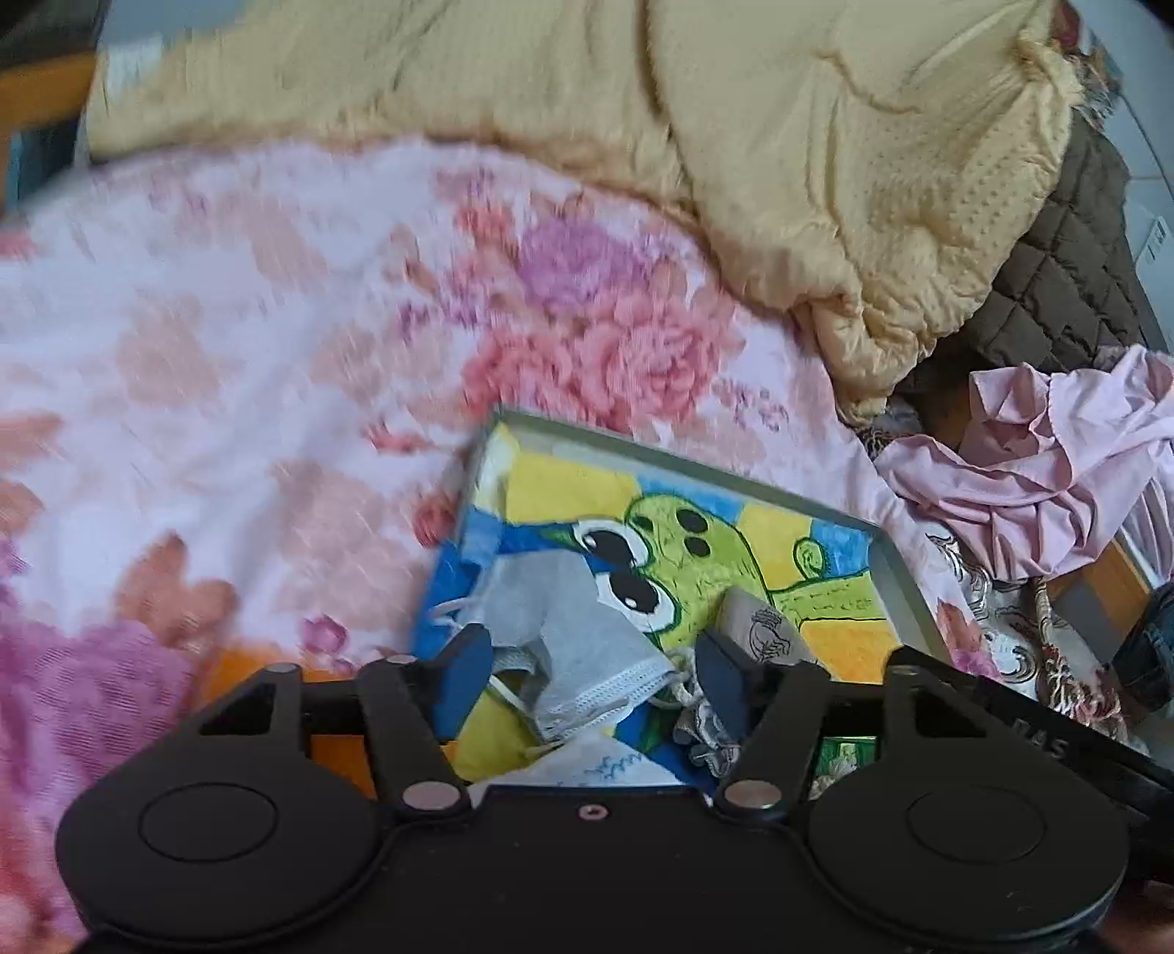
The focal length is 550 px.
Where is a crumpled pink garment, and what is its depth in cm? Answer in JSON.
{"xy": [1041, 463], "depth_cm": 44.0}
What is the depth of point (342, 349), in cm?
30.2
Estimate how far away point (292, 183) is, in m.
0.36
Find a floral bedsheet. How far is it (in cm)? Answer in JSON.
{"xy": [258, 351], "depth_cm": 27.4}
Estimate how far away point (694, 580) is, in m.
0.36
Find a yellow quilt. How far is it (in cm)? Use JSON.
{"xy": [806, 147], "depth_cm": 63.7}
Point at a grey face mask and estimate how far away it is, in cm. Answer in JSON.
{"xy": [569, 625], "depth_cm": 23.9}
